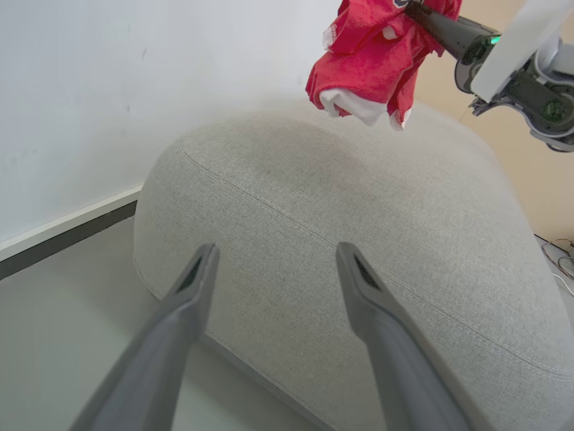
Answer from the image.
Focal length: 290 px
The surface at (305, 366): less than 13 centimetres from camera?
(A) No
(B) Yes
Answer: (A) No
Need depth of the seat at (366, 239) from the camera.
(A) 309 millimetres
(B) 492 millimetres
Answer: (A) 309 millimetres
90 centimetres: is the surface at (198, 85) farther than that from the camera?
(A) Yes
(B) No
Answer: (B) No
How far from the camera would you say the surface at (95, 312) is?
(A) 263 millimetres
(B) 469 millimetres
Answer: (B) 469 millimetres
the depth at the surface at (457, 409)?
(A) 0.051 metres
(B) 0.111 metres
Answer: (A) 0.051 metres
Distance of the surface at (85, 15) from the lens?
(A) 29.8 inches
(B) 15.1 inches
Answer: (B) 15.1 inches
